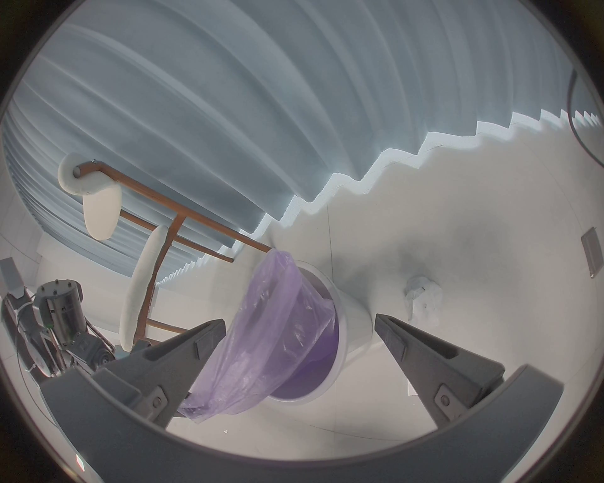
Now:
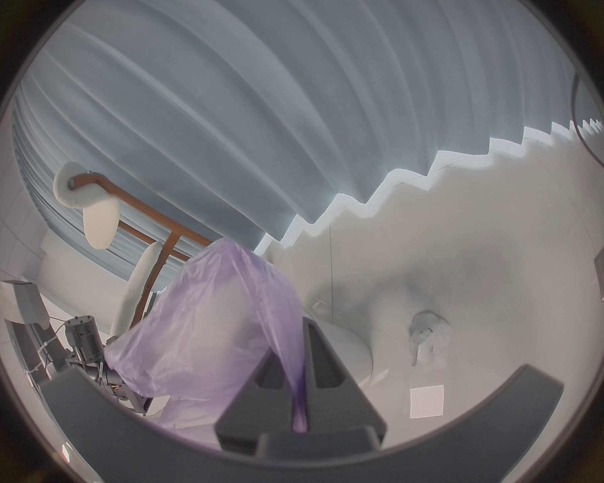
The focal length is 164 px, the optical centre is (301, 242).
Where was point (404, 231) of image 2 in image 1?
[396, 206]
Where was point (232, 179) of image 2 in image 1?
[233, 162]
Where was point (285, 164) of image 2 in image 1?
[284, 145]
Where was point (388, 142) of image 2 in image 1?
[381, 124]
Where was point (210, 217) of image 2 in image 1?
[211, 200]
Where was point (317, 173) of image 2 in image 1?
[314, 154]
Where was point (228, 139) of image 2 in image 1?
[231, 122]
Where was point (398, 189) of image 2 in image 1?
[390, 167]
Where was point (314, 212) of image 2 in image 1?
[312, 191]
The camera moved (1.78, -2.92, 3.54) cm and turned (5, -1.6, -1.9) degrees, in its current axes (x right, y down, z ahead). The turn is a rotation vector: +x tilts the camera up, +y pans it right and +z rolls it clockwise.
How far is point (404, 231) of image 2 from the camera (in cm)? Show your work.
Same point in image 1: (396, 206)
Lens distortion: too large to triangulate
Depth by eye: about 40.5 cm
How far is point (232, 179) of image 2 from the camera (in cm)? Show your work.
Same point in image 1: (233, 162)
Lens distortion: too large to triangulate
Depth by eye: about 50.7 cm
